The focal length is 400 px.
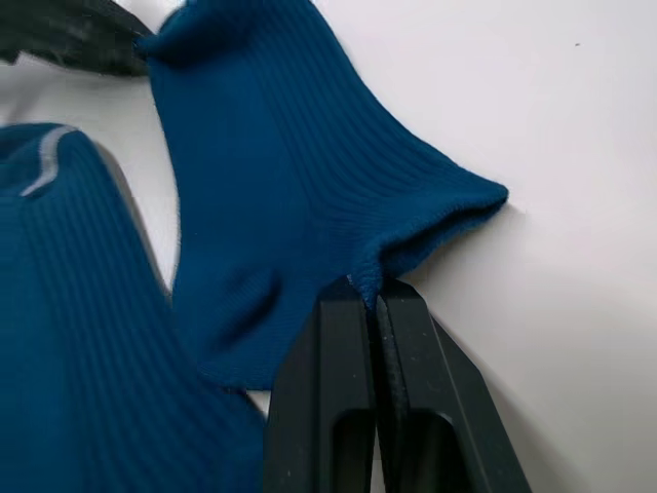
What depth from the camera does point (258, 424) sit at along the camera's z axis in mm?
97

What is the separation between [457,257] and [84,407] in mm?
110

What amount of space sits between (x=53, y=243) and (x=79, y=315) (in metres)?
0.034

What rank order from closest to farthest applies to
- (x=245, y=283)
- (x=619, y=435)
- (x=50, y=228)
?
(x=619, y=435), (x=245, y=283), (x=50, y=228)

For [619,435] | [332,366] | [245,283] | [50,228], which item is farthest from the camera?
[50,228]

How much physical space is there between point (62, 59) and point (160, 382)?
15.9cm

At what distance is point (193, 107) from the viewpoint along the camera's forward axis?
15.8cm

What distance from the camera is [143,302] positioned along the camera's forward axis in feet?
0.404

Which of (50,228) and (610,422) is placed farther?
(50,228)

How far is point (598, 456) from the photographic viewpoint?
0.278 ft

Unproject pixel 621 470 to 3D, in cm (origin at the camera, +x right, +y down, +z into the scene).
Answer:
(6.2, 4.7, 8.3)

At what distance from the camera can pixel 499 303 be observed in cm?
10.0

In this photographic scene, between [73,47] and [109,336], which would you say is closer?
[109,336]

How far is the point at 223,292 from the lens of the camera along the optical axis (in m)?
0.114

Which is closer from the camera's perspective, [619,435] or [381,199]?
[619,435]

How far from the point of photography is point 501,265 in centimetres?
10.3

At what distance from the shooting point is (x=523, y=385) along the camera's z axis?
0.093 metres

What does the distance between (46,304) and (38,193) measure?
0.054 m

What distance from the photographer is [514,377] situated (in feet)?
0.307

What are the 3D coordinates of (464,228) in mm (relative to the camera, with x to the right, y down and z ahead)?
(36, -5, 104)

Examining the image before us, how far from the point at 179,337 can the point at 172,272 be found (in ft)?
0.082

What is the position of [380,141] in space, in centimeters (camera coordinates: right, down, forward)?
(1.6, -3.2, 12.4)

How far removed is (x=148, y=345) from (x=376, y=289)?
71 millimetres
